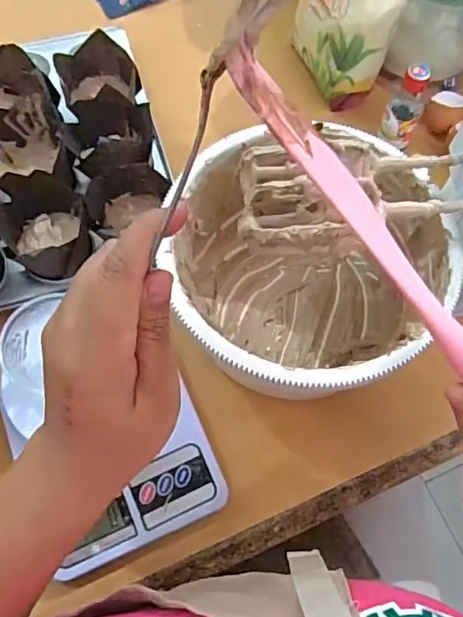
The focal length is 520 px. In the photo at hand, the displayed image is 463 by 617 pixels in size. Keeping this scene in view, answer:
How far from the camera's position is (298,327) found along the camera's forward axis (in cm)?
44.8

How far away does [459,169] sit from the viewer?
359 millimetres

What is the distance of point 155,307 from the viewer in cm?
22.0

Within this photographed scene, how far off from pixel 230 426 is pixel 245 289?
0.121 metres

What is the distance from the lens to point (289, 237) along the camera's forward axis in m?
0.312

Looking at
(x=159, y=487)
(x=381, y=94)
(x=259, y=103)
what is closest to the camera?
(x=259, y=103)

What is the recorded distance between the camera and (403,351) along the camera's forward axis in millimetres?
326

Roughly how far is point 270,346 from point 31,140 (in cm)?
29.0

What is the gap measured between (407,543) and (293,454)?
0.355 meters

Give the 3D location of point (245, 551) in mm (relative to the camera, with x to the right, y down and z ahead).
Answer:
(10, 183, 394)

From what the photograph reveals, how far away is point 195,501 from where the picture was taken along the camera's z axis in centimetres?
39.0

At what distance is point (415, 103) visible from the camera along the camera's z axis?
1.653 ft

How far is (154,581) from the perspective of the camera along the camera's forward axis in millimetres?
383

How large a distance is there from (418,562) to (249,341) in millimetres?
423

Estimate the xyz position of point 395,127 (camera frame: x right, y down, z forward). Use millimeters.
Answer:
(162, -179, 516)

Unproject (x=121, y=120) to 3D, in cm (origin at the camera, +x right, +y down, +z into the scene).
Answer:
(-10.4, -17.9, 50.0)

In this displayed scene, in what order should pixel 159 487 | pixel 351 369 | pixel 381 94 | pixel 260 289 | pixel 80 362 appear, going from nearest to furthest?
pixel 80 362 → pixel 351 369 → pixel 159 487 → pixel 260 289 → pixel 381 94

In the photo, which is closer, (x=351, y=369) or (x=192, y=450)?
(x=351, y=369)

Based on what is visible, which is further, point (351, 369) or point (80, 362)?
point (351, 369)

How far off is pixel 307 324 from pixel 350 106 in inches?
10.81

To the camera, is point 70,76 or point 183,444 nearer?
point 183,444

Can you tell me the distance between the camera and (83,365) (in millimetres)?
207
